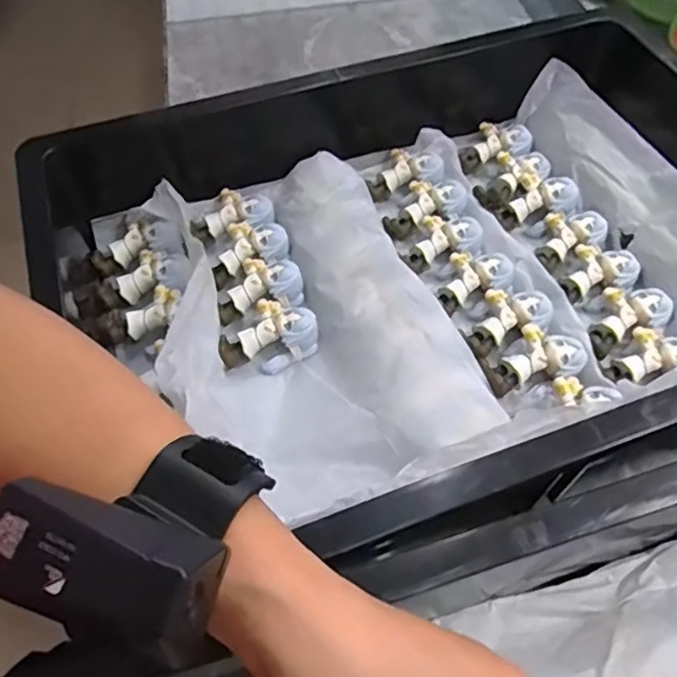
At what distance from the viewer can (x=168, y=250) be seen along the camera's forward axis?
44.1cm

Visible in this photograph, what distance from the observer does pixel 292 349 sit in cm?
38.5

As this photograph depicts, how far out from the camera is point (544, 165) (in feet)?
1.521

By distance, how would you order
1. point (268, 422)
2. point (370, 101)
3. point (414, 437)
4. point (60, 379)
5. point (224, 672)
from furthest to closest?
point (370, 101), point (268, 422), point (414, 437), point (224, 672), point (60, 379)

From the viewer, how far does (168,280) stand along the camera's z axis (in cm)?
41.6

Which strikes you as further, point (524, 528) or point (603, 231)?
point (603, 231)

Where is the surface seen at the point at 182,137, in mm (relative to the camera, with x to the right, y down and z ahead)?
(-111, -143, 437)

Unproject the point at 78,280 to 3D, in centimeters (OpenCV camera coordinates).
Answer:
(-18.9, -4.2, 44.5)

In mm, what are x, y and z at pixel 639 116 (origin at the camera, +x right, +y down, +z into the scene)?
(249, -183, 508)

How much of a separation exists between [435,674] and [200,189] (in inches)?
16.37

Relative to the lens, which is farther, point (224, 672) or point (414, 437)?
point (414, 437)

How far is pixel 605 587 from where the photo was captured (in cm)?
30.0

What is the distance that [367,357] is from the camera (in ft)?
1.186

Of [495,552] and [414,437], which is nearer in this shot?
[495,552]

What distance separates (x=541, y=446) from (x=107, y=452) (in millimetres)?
183

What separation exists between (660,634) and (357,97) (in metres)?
0.383

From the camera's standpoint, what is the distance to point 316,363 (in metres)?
0.388

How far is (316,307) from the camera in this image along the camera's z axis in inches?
15.82

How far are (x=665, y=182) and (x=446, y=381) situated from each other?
21.4 centimetres

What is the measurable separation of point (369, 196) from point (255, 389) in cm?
17.2

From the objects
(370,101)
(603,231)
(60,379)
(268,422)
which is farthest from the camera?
(370,101)

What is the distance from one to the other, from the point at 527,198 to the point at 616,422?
0.222 meters

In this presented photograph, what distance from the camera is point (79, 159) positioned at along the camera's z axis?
1.389 feet
